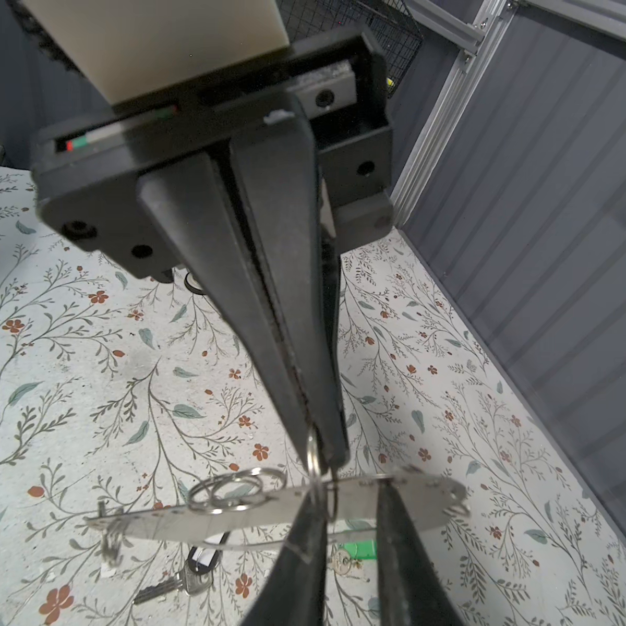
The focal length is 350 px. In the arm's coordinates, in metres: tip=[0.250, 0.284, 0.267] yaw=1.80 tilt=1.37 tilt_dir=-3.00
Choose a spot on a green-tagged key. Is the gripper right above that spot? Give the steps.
Green-tagged key: at (361, 548)
Where the gripper would land: (350, 505)
Offset right in the picture ≈ 0.122 m
Offset up in the picture ≈ 0.081 m (as if seen from straight overhead; perspective puts the point's pixel below the landing spot)
Picture right, in the arm's axes = (cos(yaw), sin(yaw)) = (cos(1.80), sin(1.80)) = (-0.227, 0.974)
Picture up, in the arm's axes = (-sin(yaw), cos(yaw)) = (-0.974, -0.227)
Move = offset right × picture right + offset up × picture up = 0.122 × (-0.227, 0.974) + 0.081 × (-0.974, -0.227) = (-0.107, 0.100) m
Goal = tip + move = (0.250, 0.284) + (-0.107, 0.100) = (0.143, 0.384) m
Length of the move = √((-0.107)² + 0.100²) = 0.146 m
Lined up (within 0.02 m)? 0.146 ≥ 0.02, so no
